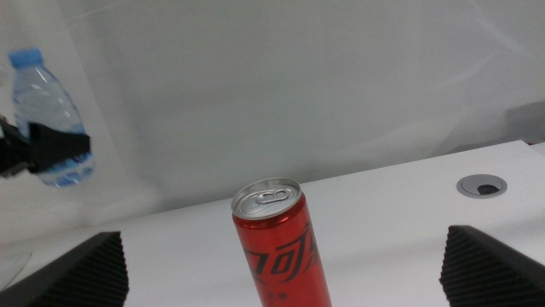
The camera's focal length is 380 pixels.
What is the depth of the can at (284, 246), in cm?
28.0
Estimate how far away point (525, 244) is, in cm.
37.8
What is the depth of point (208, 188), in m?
0.635
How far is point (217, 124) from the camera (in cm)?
58.8
